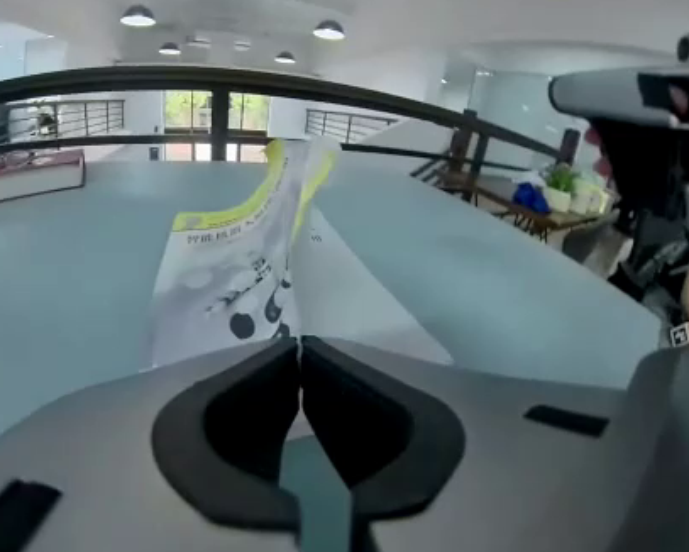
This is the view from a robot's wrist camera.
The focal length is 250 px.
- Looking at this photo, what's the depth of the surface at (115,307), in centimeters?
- 16.3 centimeters
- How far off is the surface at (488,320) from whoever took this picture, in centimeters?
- 25.4 centimeters
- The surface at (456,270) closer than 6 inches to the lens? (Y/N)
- N
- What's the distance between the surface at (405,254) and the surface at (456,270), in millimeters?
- 69 millimeters
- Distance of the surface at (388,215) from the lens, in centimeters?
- 44.6 centimeters
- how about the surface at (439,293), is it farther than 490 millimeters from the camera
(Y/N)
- N
